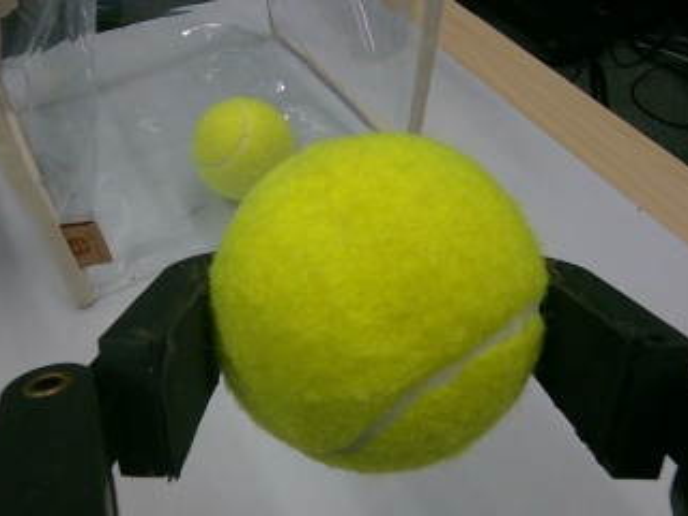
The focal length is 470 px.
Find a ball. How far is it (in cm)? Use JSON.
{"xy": [377, 299], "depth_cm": 7.1}
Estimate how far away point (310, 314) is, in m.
0.072
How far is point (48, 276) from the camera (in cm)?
29.0
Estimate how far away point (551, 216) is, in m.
0.327
